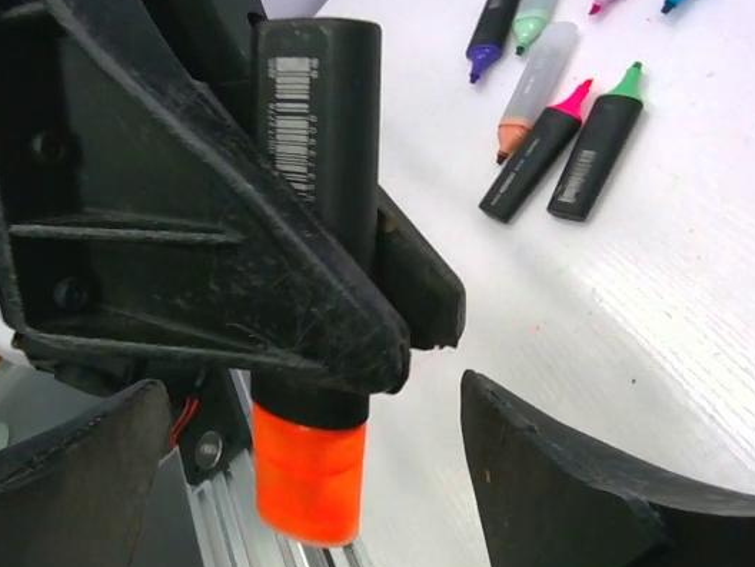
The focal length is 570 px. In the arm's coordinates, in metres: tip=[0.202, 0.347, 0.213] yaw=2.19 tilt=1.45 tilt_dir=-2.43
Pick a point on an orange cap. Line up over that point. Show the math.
Orange cap: at (308, 467)
Spot straight below the gripper: (311, 387)
Error right in the picture ≈ 0.015 m
Error up in the picture ≈ -0.028 m
Picture right, in the arm's axes = (cos(yaw), sin(yaw)) = (cos(2.19), sin(2.19)) = (-0.580, 0.814)
Picture up, in the arm's axes = (-sin(yaw), cos(yaw)) = (-0.814, -0.580)
Move = error right × picture right + error up × picture up = 0.015 × (-0.580, 0.814) + (-0.028) × (-0.814, -0.580) = (0.014, 0.028) m
Goal = tip + move = (0.202, 0.347) + (0.014, 0.028) = (0.216, 0.375) m
Distance to move = √(0.014² + 0.028²) = 0.031 m
Lined up to begin with (within 0.02 m)? 0.031 ≥ 0.02, so no
